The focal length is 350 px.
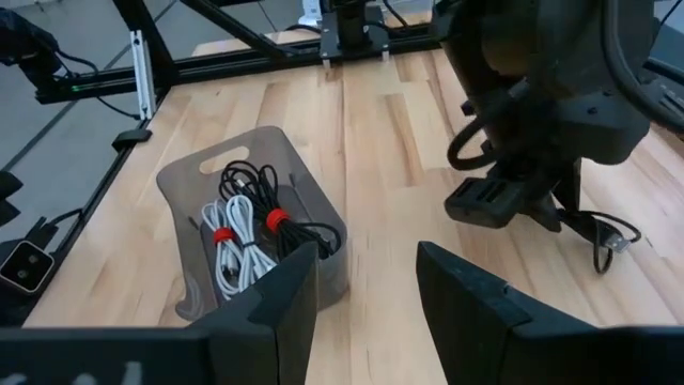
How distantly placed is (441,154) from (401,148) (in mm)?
52

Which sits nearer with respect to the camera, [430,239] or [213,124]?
[430,239]

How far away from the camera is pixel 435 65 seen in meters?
0.582

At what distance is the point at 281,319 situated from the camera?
61 millimetres

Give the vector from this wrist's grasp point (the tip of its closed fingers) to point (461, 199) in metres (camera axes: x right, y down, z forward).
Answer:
(0.085, -0.016, 0.164)

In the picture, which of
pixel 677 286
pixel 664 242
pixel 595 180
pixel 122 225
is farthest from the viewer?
pixel 122 225

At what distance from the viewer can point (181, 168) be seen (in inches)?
14.22

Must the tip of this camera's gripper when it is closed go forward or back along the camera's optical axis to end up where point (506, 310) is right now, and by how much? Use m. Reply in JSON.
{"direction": "back", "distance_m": 0.045}

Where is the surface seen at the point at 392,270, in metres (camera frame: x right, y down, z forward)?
(0.050, 0.070, 0.331)

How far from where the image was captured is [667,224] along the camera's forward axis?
0.325 m

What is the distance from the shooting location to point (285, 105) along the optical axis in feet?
1.831

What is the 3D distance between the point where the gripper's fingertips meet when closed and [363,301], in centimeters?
21.8

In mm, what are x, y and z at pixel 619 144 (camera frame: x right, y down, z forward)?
(177, -33, 217)

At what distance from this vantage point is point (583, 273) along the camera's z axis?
303mm

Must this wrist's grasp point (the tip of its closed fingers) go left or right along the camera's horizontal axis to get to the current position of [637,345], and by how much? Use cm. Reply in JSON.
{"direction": "right", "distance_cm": 2.2}

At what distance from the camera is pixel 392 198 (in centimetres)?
39.3

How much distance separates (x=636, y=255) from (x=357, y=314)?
0.256m

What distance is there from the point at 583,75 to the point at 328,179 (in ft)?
0.946

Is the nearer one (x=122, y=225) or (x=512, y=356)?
(x=512, y=356)

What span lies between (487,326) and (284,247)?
25.9cm

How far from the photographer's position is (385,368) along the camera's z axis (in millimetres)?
273

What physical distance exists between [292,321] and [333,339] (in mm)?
244

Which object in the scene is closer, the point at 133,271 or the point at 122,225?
the point at 133,271

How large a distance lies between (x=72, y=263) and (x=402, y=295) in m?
0.368

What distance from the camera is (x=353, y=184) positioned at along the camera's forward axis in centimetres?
41.6

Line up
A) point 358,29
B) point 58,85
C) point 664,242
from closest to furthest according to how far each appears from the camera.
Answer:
point 664,242 < point 358,29 < point 58,85

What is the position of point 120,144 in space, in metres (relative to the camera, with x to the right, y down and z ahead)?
(-0.345, -0.081, 0.540)
